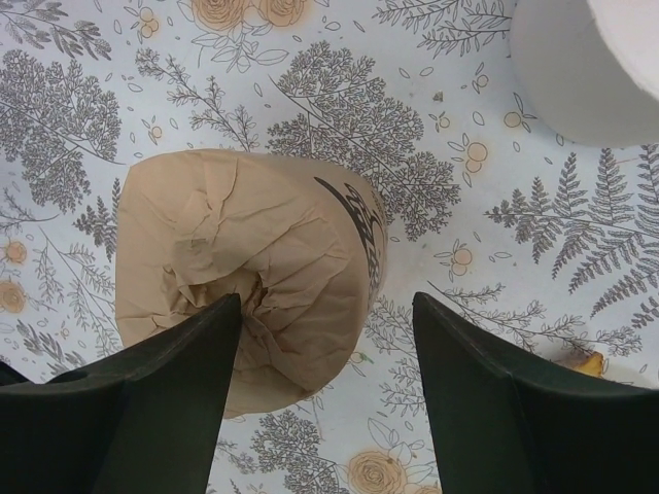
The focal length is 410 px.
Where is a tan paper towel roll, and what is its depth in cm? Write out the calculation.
Position in the image: (282, 232)
Edge pixels: (244, 413), (255, 154)
Size in pixels = √((255 - 244)² + (413 - 154)²) = 259 px
Physical size ≈ 9.6 cm
Distance from the camera = focal length · physical size / size in pixels = 410 · 9.6 / 259 = 15.2 cm
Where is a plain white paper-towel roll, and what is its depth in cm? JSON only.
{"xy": [584, 54], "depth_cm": 13.4}
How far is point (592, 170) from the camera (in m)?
0.213
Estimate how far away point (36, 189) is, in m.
0.299
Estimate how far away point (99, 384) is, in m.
0.066
